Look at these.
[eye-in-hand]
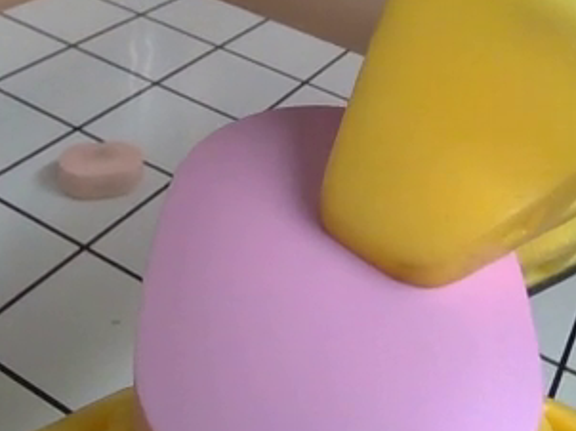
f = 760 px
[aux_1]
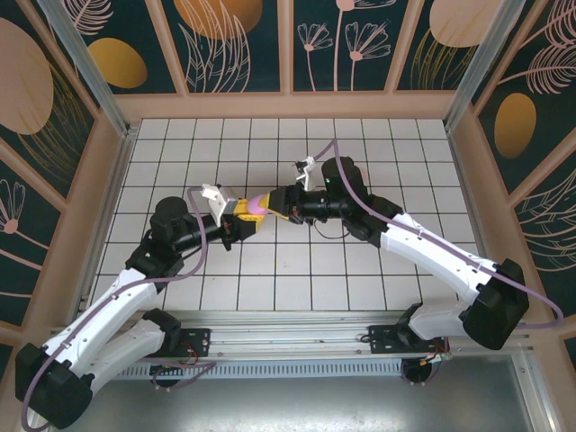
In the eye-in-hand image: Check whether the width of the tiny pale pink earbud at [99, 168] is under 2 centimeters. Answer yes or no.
no
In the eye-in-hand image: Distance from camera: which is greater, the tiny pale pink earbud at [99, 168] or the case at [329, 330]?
tiny pale pink earbud
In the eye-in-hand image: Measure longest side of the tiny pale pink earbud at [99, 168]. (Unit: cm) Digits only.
5.9
